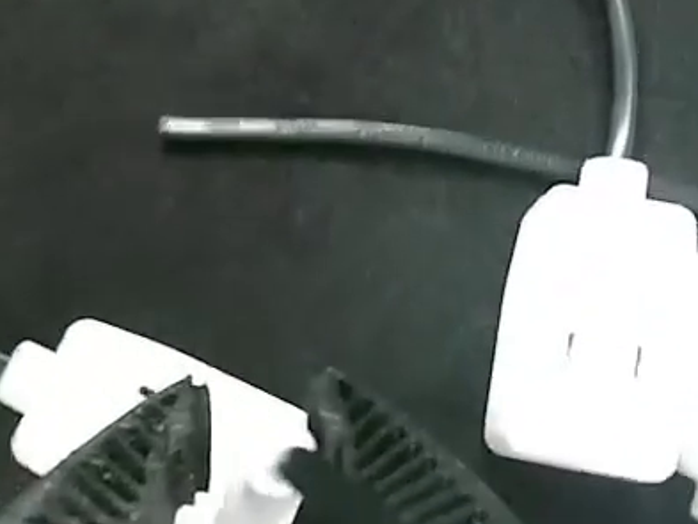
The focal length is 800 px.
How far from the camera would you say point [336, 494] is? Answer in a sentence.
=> The depth is 4.0 inches.
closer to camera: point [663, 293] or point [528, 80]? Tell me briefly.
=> Point [663, 293], it seems.
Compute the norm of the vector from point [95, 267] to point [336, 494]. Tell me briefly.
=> Around 3.2 inches.
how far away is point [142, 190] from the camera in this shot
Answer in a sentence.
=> It's 6.4 inches away.
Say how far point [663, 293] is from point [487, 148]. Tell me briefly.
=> Roughly 1.8 inches in a straight line.
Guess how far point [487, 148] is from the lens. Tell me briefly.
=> Depth: 6.6 inches.
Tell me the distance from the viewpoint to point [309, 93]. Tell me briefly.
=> About 6.5 inches from the camera.
